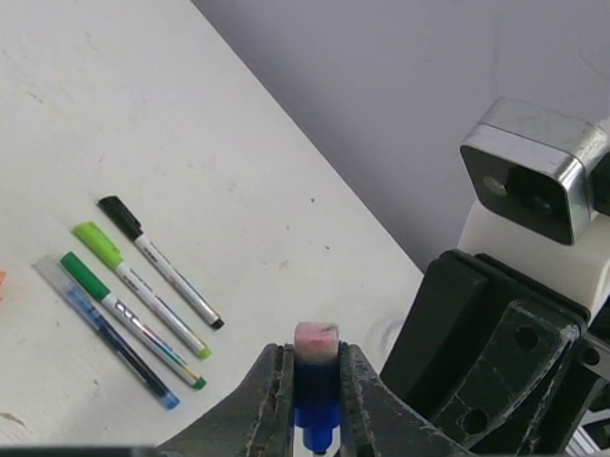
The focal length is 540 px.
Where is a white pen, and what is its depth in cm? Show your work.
Pixel: (87, 231)
Edge pixels: (80, 224), (210, 355)
Size in the image = sqrt((210 - 80)**2 + (355 - 224)**2) = 185 px
True size ~ 14.0 cm
Depth = focal length * true size / size in the image = 540 * 14.0 / 185 = 40.9 cm
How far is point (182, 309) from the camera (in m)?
0.444
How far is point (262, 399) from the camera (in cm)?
10.1
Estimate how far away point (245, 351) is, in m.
0.469
